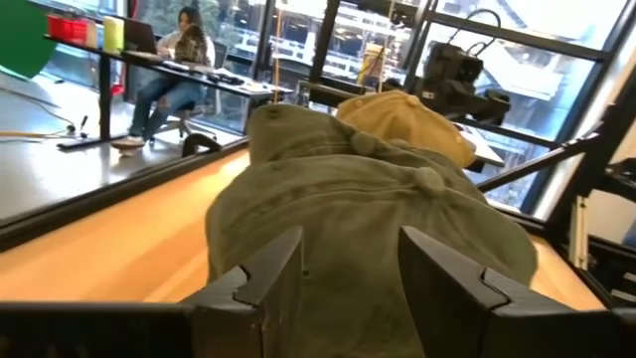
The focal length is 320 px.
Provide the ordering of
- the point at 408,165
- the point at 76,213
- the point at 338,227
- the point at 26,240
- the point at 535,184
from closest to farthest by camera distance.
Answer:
the point at 338,227, the point at 408,165, the point at 26,240, the point at 76,213, the point at 535,184

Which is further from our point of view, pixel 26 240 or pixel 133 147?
pixel 133 147

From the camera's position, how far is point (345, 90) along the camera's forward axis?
4.145ft

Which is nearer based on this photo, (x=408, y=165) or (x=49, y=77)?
(x=408, y=165)

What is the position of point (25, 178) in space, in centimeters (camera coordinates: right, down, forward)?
(-181.4, -2.3, 195.2)

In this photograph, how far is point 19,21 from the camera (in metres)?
3.162

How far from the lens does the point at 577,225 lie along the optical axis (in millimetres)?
653

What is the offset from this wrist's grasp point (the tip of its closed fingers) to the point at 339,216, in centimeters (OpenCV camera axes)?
(-0.2, -0.4, 3.4)

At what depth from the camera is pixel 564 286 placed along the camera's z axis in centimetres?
52.9

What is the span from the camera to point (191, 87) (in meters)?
2.808

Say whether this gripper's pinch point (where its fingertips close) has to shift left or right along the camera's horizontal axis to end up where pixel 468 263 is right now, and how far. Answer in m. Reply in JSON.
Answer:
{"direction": "right", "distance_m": 0.025}

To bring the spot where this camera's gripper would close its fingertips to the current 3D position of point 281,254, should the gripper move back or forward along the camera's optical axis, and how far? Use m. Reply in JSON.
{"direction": "back", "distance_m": 0.031}

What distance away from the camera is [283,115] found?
0.664 ft

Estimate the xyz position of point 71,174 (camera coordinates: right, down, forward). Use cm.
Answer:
(-167.4, -5.2, 213.0)

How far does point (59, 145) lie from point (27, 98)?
4.218 feet

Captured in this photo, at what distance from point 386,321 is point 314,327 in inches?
1.15

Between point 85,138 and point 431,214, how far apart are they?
10.724 feet

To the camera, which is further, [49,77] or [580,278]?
[49,77]

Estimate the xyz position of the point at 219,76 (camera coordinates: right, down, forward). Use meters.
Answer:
(-0.707, -0.736, 2.223)

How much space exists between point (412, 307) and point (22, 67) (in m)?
4.662

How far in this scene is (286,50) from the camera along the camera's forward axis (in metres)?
3.429

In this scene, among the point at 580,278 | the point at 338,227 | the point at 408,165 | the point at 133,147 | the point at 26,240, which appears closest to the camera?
the point at 338,227

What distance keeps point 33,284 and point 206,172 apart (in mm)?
330

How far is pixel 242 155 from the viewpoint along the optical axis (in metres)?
0.727

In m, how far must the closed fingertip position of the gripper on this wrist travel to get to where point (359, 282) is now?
0.032

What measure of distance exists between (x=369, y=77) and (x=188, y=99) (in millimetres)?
1943

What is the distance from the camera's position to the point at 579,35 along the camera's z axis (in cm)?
297.5
